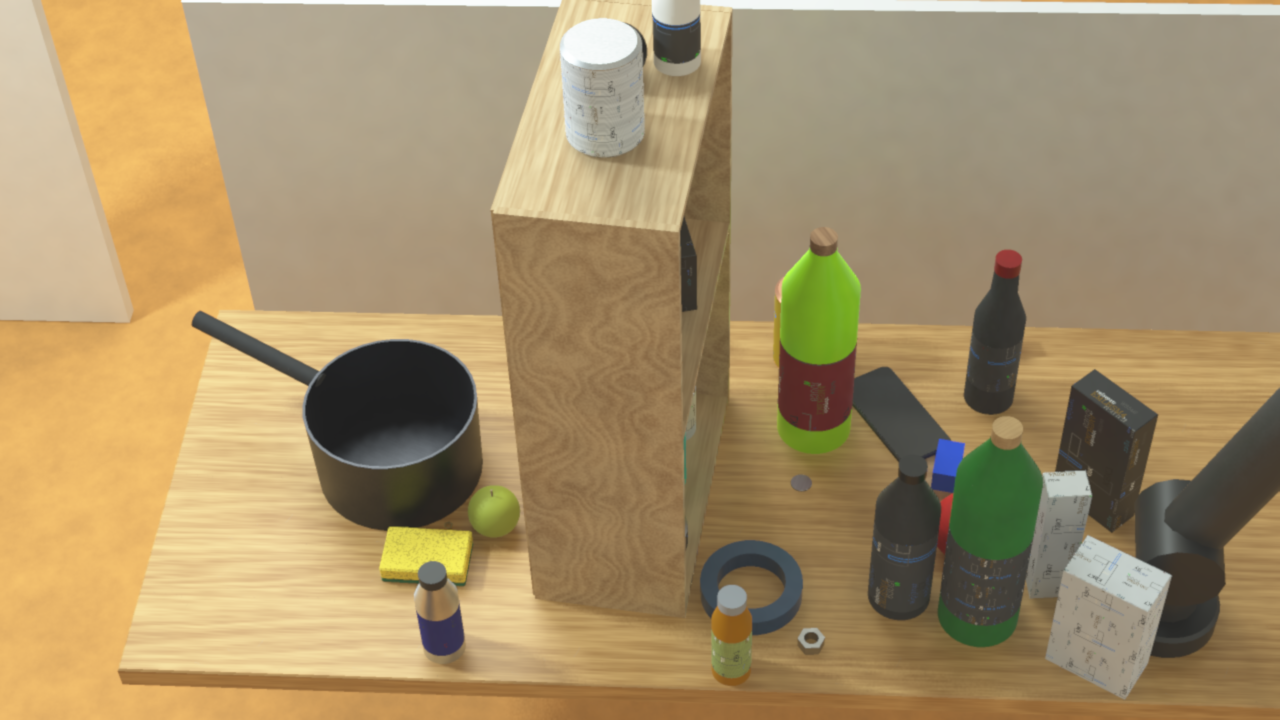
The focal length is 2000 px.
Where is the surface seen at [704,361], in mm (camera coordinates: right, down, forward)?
(77, 2, 2383)

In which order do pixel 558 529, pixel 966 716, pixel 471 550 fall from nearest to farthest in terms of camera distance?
pixel 558 529 < pixel 471 550 < pixel 966 716

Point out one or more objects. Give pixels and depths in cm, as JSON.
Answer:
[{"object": "bottle", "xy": [439, 614], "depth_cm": 211.1}, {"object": "phone", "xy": [896, 414], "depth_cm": 239.6}]

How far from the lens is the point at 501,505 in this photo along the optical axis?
226.0 centimetres

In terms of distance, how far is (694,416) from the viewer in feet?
7.749

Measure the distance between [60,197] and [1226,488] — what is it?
197.0 centimetres

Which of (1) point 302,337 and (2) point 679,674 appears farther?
(1) point 302,337

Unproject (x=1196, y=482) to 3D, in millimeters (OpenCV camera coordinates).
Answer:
(565, 124, 2031)

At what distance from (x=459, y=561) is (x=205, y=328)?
0.418 metres

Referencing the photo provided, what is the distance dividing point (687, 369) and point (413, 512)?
41.3 cm

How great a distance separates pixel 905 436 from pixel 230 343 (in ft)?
2.632

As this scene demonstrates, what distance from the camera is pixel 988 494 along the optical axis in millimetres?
2000

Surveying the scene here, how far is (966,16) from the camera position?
92.61 inches

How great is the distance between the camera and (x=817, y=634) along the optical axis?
7.129ft

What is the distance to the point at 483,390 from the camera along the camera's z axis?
2.452m

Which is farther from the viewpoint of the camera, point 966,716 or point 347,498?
point 966,716

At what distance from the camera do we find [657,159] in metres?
1.855

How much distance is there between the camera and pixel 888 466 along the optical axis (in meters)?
2.351
